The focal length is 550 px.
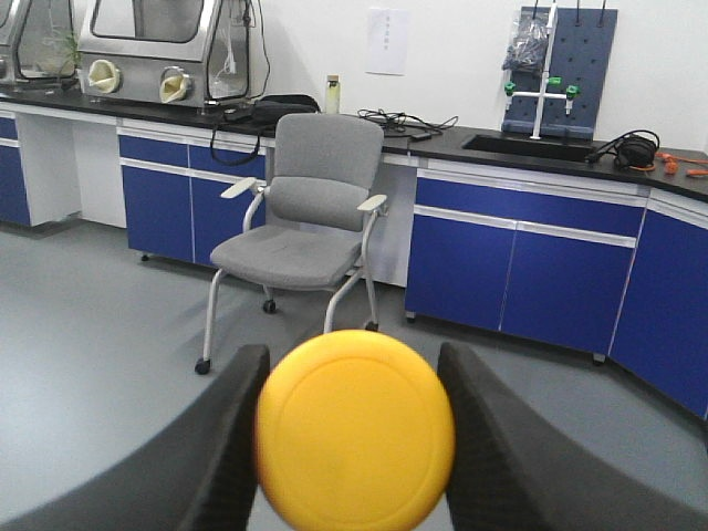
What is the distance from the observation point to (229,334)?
7.253ft

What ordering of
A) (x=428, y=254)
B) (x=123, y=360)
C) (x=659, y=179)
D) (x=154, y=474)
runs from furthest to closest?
(x=428, y=254)
(x=123, y=360)
(x=659, y=179)
(x=154, y=474)

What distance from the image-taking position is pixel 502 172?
6.626 ft

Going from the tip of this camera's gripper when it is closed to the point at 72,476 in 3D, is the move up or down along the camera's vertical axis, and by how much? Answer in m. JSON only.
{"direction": "down", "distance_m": 0.579}

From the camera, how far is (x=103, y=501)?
0.211ft

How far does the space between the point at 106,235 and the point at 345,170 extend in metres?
1.785

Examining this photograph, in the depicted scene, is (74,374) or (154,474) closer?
(154,474)

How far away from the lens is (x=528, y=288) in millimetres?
2128

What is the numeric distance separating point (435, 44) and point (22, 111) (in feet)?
6.763

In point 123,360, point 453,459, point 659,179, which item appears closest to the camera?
point 453,459

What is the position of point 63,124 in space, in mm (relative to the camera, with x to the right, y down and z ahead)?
(-1605, -679, 3047)

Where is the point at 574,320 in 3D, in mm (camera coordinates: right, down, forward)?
(838, 279, 2105)

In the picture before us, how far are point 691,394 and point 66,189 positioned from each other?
10.360 feet

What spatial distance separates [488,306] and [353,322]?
0.563 meters

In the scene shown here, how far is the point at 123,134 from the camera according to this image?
8.492 feet

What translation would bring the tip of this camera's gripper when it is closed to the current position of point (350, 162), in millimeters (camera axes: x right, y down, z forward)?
(-18, -354, 1958)

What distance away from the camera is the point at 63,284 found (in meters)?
2.558

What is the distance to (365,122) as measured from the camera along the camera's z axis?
6.667 ft

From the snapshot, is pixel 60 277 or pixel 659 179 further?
pixel 60 277

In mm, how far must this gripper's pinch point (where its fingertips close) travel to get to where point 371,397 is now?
21

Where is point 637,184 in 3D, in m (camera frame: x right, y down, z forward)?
(0.957, -0.214, 1.874)

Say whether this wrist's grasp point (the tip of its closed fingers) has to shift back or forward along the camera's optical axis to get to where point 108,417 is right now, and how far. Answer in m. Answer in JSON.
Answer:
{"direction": "forward", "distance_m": 1.575}

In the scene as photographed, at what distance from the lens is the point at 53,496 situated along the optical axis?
1.402m

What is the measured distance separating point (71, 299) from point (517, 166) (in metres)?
1.947

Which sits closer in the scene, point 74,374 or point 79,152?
point 74,374

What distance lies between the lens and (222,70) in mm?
2739

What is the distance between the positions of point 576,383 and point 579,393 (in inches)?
2.58
